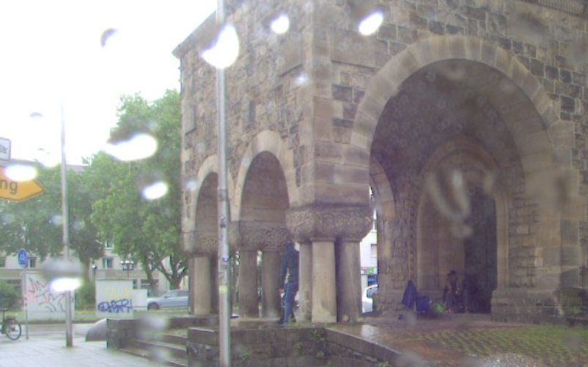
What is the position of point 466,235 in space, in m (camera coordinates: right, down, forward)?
(4.38, 1.22, 18.05)

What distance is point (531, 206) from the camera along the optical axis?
47.7ft

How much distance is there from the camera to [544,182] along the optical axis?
563 inches

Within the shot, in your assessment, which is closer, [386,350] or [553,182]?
[386,350]

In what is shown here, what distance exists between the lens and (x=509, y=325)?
14.3 m

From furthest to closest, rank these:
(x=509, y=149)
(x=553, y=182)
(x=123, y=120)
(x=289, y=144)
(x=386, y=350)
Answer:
(x=509, y=149) > (x=553, y=182) > (x=289, y=144) > (x=386, y=350) > (x=123, y=120)

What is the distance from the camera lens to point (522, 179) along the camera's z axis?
1493cm

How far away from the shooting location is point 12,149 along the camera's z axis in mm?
8400

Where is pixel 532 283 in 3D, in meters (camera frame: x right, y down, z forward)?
(4.90, 1.94, 14.35)

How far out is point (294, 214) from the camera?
12192mm

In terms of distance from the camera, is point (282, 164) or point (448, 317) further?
point (448, 317)

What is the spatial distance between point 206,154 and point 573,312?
332 inches

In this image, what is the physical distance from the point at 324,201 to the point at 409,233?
748 cm

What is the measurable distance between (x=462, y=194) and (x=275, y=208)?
17.9ft

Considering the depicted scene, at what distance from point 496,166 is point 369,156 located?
4.83 meters

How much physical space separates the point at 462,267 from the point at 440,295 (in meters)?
0.91

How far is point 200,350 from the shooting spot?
11059 millimetres

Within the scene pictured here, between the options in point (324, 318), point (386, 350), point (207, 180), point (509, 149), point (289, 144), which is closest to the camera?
point (386, 350)

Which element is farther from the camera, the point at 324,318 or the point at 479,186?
the point at 479,186

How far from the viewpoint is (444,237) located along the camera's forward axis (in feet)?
59.1

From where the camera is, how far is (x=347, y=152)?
39.0ft

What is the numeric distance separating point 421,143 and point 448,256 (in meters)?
2.80

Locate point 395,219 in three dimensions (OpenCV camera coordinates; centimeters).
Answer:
(273, 91, 1928)
